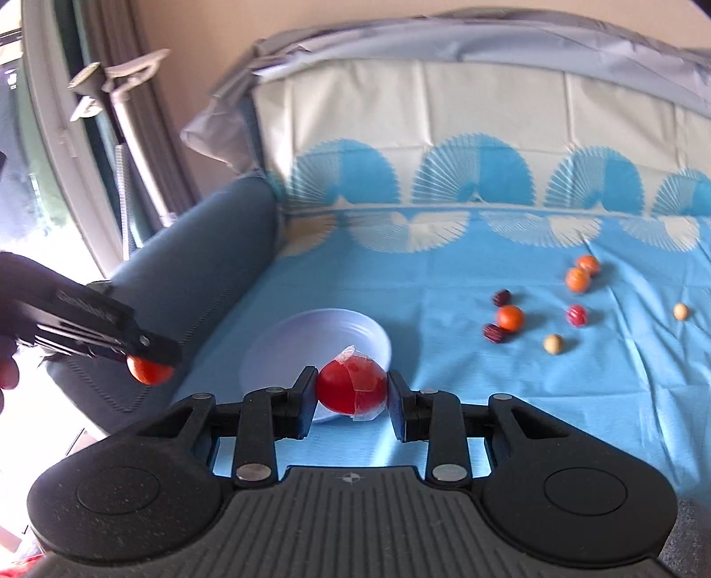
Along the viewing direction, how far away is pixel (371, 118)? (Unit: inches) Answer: 24 in.
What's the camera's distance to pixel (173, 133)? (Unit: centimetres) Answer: 91 cm.
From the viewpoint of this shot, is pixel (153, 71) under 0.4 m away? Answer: No.
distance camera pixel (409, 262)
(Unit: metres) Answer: 0.57 m.
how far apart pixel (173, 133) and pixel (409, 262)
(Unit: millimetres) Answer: 926 mm.
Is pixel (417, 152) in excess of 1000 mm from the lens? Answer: No.
